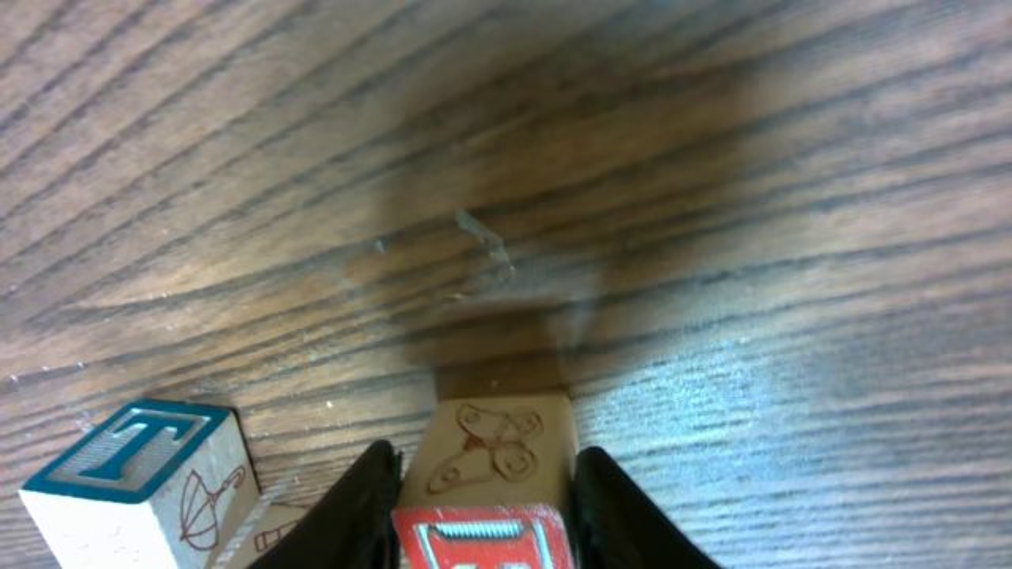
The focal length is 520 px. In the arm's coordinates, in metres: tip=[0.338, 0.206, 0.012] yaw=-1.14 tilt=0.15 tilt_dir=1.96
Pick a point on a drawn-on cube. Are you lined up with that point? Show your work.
Drawn-on cube: pixel (143, 500)
Where the gripper would land: (500, 470)
Offset right in the image ≈ -0.071 m
Offset up in the image ≈ -0.010 m
Image right, in the arm's axes = (cos(yaw), sin(yaw)) = (cos(-1.14), sin(-1.14)) = (0.418, -0.909)
Image up, in the arm's axes = (-sin(yaw), cos(yaw)) = (0.909, 0.418)
Move = offset right × image right + offset up × image up = -0.071 × (0.418, -0.909) + (-0.010) × (0.909, 0.418) = (-0.039, 0.060) m
New position = tip + move = (0.338, 0.206) + (-0.039, 0.060) = (0.299, 0.266) m
Distance to move = √((-0.039)² + 0.060²) = 0.072 m
Lined up (within 0.02 m)? 0.072 ≥ 0.02, so no
